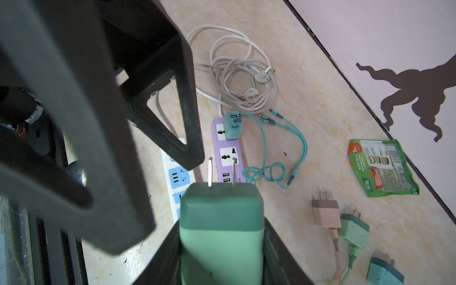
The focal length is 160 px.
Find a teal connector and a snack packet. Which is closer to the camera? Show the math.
Teal connector: at (233, 118), depth: about 29.2 cm
Snack packet: at (377, 157), depth: about 38.6 cm
Comparison: 29.2 < 38.6
Closer: teal connector
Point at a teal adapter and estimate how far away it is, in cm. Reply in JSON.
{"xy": [383, 274], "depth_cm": 28.4}
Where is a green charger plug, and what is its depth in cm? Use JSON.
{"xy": [353, 230], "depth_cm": 30.2}
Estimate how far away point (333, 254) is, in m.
0.308
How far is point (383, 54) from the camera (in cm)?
41.3
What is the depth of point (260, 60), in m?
0.407
